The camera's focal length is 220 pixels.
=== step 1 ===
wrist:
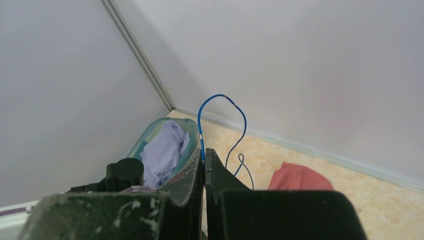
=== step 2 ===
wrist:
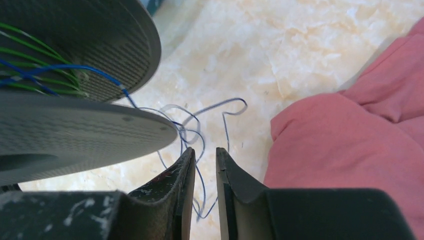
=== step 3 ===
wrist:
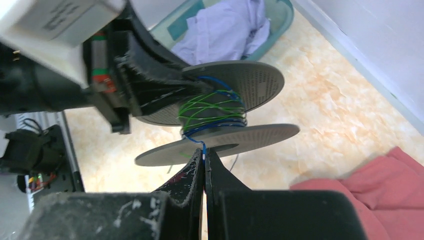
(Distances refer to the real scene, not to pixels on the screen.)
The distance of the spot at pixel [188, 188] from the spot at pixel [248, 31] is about 513mm.
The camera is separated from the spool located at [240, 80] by 231mm.
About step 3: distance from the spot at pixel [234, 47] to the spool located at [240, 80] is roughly 292mm
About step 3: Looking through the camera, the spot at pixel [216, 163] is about 110mm away.
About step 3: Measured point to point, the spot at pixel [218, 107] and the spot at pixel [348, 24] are 480mm apart.
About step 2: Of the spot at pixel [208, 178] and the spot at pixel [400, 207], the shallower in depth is the spot at pixel [400, 207].
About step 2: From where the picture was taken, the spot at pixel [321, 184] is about 230mm away.
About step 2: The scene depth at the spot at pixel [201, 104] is 335mm.
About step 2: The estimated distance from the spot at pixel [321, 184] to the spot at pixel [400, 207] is 78mm.
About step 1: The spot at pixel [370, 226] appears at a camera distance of 529mm.
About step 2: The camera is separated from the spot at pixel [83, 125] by 81mm.
